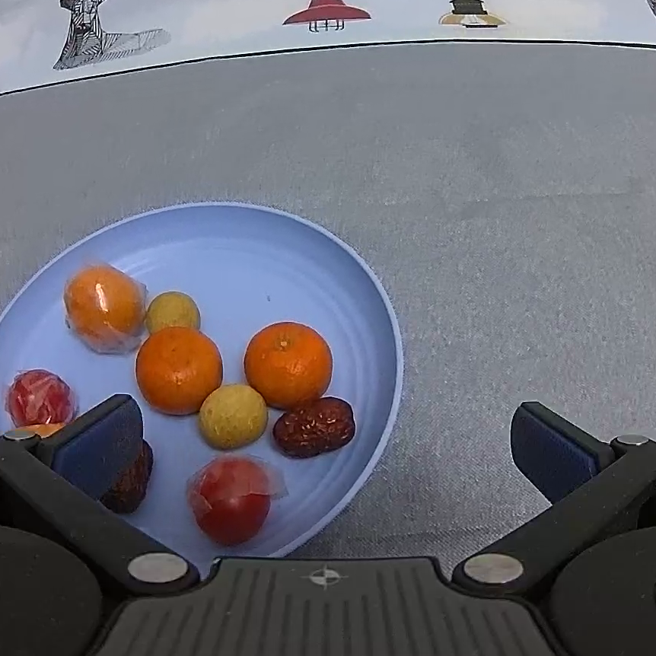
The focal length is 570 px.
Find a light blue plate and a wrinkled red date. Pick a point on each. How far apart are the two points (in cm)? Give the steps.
Light blue plate: at (378, 308), depth: about 25.1 cm
Wrinkled red date: at (315, 428), depth: about 21.9 cm
Offset in the image plane: about 5.3 cm
Depth offset = 25.1 - 21.9 = 3.2 cm
Distance = sqrt(offset in the image plane^2 + depth offset^2) = sqrt(5.3^2 + 3.2^2) = 6.2 cm
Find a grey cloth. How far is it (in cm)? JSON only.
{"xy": [561, 232], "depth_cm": 30.0}
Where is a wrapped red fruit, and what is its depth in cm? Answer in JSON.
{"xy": [231, 500], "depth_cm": 19.5}
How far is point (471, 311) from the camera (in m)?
0.270
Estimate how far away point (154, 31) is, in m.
0.523
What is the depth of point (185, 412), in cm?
23.4
